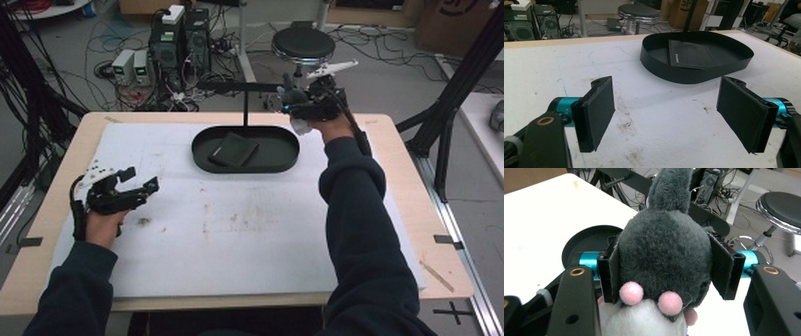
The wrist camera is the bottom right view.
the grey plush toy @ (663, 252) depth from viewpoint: 0.078 m
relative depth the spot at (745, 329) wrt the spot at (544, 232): -0.100 m
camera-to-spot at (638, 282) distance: 0.083 m
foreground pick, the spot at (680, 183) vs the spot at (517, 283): the spot at (680, 183)
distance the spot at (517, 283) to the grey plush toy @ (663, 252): 0.347 m
